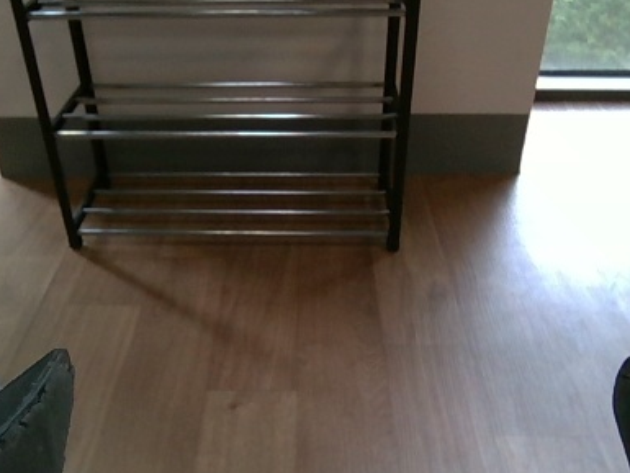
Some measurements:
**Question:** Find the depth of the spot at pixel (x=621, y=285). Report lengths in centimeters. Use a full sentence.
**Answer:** From the viewpoint of this photo, the spot at pixel (x=621, y=285) is 92.1 centimeters away.

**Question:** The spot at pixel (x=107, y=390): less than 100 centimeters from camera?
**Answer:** yes

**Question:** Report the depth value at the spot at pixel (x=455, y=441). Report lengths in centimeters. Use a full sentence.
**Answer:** From where the picture was taken, the spot at pixel (x=455, y=441) is about 70.3 centimeters away.

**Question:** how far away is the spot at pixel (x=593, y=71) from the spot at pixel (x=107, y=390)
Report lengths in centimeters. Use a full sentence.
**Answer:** The real-world distance between the spot at pixel (x=107, y=390) and the spot at pixel (x=593, y=71) is approximately 123.3 centimeters.

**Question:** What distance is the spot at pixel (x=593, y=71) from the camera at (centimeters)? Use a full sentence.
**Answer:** Looking through the camera, the spot at pixel (x=593, y=71) is about 145.1 centimeters away.

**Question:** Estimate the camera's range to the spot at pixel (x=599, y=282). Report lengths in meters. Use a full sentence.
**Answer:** Seen from the camera, the spot at pixel (x=599, y=282) lies at a depth of 0.927 meters.

